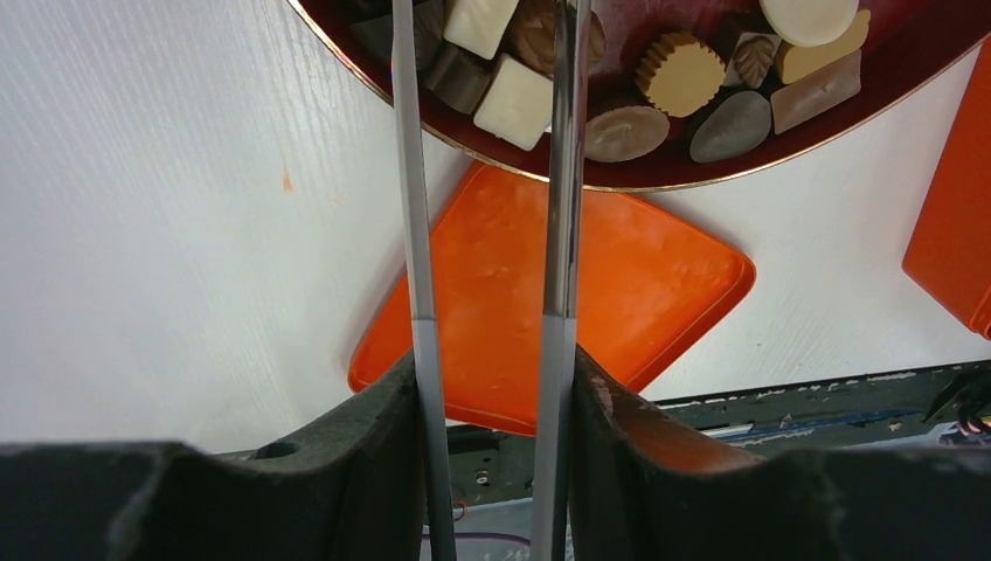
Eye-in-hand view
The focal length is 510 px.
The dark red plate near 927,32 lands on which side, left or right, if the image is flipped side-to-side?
left

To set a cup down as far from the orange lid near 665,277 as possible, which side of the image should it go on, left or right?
left

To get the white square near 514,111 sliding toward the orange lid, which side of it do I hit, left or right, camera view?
left

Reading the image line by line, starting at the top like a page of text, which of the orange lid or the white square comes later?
the orange lid

